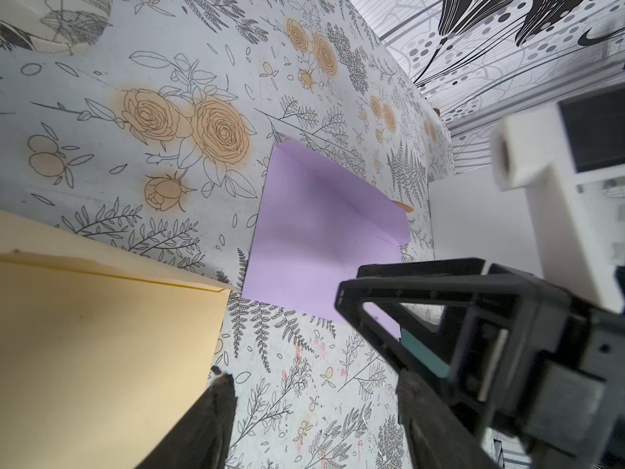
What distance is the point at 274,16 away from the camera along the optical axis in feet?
0.743

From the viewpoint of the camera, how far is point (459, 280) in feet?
0.375

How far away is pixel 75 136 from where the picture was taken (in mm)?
117

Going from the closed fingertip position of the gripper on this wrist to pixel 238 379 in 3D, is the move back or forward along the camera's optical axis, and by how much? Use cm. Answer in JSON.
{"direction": "forward", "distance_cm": 6.2}

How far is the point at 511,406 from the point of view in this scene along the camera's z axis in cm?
9.6

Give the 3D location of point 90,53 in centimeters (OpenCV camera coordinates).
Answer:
(-10.5, -8.0, 12.5)

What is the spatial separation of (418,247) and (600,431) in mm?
324

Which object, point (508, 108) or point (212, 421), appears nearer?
point (212, 421)

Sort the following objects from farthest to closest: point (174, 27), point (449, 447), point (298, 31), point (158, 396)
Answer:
point (298, 31) → point (174, 27) → point (158, 396) → point (449, 447)

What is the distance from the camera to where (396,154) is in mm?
387

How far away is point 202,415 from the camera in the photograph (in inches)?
2.86

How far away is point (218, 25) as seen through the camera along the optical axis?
0.182 metres

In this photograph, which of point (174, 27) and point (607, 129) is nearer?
point (607, 129)

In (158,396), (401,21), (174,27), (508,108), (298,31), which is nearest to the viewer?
(158,396)

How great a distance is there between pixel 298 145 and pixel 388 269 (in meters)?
0.122

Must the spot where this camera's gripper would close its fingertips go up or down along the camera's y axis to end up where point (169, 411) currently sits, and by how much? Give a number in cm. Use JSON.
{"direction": "down", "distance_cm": 2.9}

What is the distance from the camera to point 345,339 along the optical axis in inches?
9.35

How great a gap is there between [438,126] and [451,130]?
0.150 metres

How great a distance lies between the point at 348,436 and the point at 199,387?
149mm

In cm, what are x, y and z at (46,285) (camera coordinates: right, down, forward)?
(-10.4, 1.9, 10.3)

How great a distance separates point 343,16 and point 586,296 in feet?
1.159

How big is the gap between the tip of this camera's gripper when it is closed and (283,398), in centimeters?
10.2

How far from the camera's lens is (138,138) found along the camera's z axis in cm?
13.5

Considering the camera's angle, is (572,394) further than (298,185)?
No

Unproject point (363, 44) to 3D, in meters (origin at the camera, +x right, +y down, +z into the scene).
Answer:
(0.068, -0.237, 0.354)

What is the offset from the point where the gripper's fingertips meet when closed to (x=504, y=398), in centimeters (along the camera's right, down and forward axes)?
(7.0, 0.5, 0.1)

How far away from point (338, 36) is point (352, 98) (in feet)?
0.219
